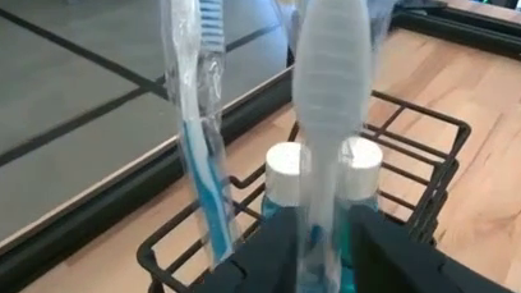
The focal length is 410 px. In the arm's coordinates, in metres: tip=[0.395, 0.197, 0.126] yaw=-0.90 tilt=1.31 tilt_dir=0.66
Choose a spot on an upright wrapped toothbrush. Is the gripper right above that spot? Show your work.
Upright wrapped toothbrush: pixel (198, 69)
Spot straight below the gripper: (326, 221)
Gap right in the picture ≈ -0.042 m
Gap up in the picture ≈ 0.052 m
Picture right, in the arm's axes = (cos(yaw), sin(yaw)) = (cos(-0.90), sin(-0.90)) = (0.622, -0.783)
Picture up, in the arm's axes = (-sin(yaw), cos(yaw)) = (0.783, 0.622)
Move = gap right · picture right + gap up · picture up = -0.042 · (0.622, -0.783) + 0.052 · (0.783, 0.622) = (0.015, 0.065) m
Goal = tip + move = (0.395, 0.197) + (0.015, 0.065) = (0.410, 0.262) m
Length of the move = √(0.015² + 0.065²) = 0.067 m
Lined up (within 0.02 m)? 0.067 ≥ 0.02, so no
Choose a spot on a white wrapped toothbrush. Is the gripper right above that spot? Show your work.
White wrapped toothbrush: pixel (331, 44)
Spot straight below the gripper: (326, 221)
Gap right in the picture ≈ -0.002 m
Gap up in the picture ≈ 0.004 m
Picture right, in the arm's axes = (cos(yaw), sin(yaw)) = (cos(-0.90), sin(-0.90)) = (0.622, -0.783)
Picture up, in the arm's axes = (-sin(yaw), cos(yaw)) = (0.783, 0.622)
Move = gap right · picture right + gap up · picture up = -0.002 · (0.622, -0.783) + 0.004 · (0.783, 0.622) = (0.002, 0.004) m
Goal = tip + move = (0.395, 0.197) + (0.002, 0.004) = (0.397, 0.201) m
Length of the move = √(0.002² + 0.004²) = 0.004 m
Lined up (within 0.02 m)? 0.004 < 0.02, so yes
